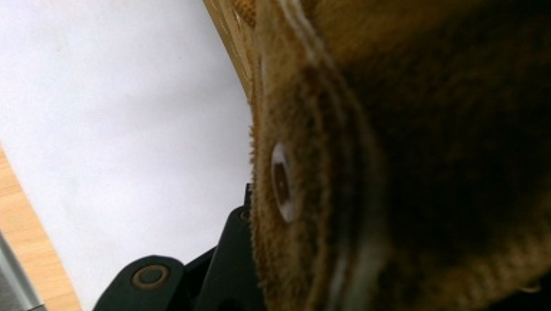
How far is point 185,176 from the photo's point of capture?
182 mm

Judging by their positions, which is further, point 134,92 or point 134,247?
point 134,247

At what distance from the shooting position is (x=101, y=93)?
0.17m

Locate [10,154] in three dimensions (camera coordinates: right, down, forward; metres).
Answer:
(-0.155, -0.001, 0.180)

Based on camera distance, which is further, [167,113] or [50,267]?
[50,267]

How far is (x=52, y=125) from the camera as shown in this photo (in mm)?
175

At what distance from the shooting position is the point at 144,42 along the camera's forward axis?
0.16 meters

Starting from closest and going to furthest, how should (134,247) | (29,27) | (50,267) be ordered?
(29,27) → (134,247) → (50,267)

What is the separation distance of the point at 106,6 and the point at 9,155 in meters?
0.11

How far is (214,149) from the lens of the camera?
178 millimetres

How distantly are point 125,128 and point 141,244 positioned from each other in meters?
0.07

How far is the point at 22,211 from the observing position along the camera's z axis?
20.8 centimetres

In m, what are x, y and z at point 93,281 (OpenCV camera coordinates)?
(-0.119, 0.082, 0.202)

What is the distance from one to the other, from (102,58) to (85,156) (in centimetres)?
5.8

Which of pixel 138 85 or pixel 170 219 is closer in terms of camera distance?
pixel 138 85

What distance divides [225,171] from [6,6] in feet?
0.47

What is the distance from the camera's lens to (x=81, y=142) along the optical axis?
0.18 m

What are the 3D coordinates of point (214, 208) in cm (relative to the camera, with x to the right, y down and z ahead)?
(-3.7, 3.2, 18.7)

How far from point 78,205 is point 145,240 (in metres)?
0.04

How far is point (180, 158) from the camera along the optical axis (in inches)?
7.05

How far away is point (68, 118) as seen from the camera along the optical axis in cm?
17.4

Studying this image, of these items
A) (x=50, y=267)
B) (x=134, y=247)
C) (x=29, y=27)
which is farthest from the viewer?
(x=50, y=267)

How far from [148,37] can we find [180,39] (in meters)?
0.02
